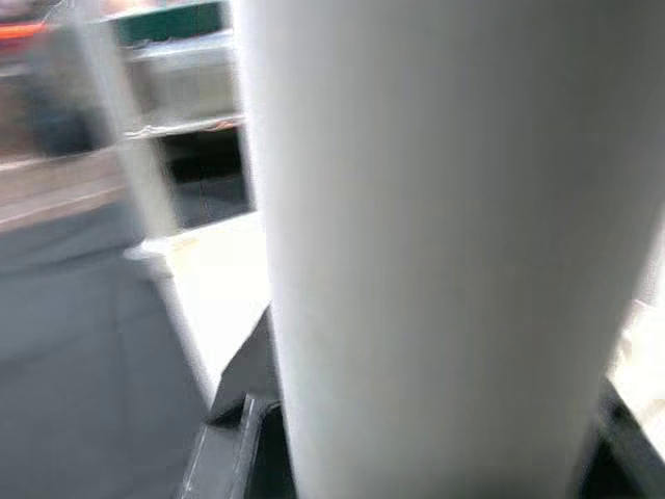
### Taking depth into account, what's the distance between the surface at (x=163, y=349) and the surface at (x=124, y=405) in cm? Round it.
Around 6 cm

### Work out how much farther the surface at (x=124, y=405) lies from the camera than the surface at (x=533, y=369) does. (Unit: cm) Round it.
Around 31 cm

### How far away does the surface at (x=154, y=294) sit from the point where this was shot in cm? Round it.
Around 47 cm

### Between the surface at (x=84, y=42) and the surface at (x=205, y=427), what's closest to the camera?
The surface at (x=205, y=427)

### How far does the camera sit from the surface at (x=80, y=321) in cm? Round it.
Around 45 cm

### Along the viewing direction, how far away is the surface at (x=163, y=349) in cm? Round it.
Around 40 cm

